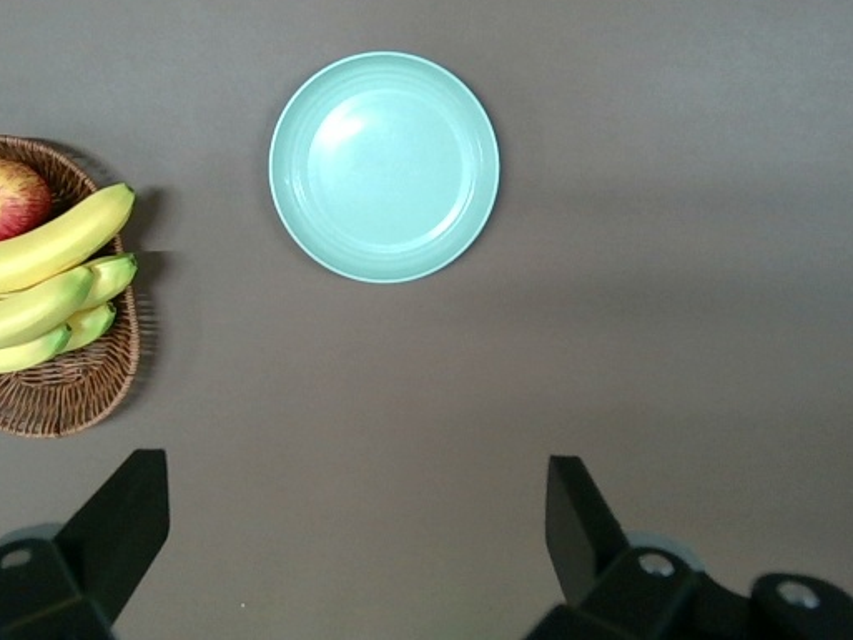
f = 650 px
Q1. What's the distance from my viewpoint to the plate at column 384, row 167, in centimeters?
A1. Looks like 58 cm.

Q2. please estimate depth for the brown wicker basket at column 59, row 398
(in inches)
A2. About 24 in from the camera.

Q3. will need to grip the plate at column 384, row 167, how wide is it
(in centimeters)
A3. About 20 cm, judging by the image.

